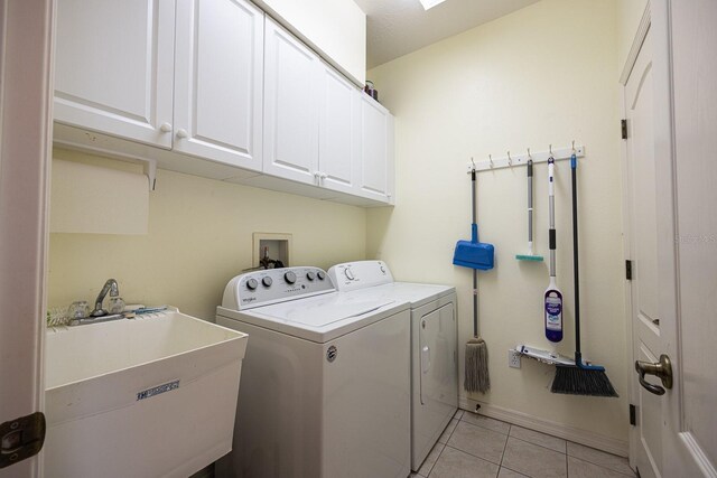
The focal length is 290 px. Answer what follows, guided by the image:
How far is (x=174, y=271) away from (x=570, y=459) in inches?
91.7

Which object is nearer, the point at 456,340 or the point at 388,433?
the point at 388,433

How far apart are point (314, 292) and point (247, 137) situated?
36.0 inches

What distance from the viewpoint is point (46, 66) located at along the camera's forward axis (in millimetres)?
450

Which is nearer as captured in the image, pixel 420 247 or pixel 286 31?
pixel 286 31

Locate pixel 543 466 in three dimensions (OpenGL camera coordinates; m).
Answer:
(1.00, -1.22, -1.58)

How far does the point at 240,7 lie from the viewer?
127 cm

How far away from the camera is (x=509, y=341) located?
1.98 metres

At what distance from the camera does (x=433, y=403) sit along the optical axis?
1722 mm

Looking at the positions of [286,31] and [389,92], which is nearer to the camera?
[286,31]

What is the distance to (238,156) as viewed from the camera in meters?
1.27

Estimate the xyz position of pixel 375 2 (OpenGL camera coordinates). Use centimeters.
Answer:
(11, 154, -192)

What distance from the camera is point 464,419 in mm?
2029

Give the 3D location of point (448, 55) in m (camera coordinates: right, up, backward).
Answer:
(0.70, 1.42, -2.26)

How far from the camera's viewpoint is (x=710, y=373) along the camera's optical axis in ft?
1.65

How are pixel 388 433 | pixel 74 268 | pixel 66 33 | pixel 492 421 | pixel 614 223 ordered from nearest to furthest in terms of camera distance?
1. pixel 66 33
2. pixel 74 268
3. pixel 388 433
4. pixel 614 223
5. pixel 492 421

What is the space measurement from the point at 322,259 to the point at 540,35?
2.11m

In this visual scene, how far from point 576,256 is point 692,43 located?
1.44 m

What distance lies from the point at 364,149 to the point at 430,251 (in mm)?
929

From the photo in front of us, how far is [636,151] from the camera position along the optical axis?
1.46 m

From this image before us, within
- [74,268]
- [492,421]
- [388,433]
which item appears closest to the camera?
[74,268]

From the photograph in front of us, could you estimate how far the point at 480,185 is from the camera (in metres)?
2.11

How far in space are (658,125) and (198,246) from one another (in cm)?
173
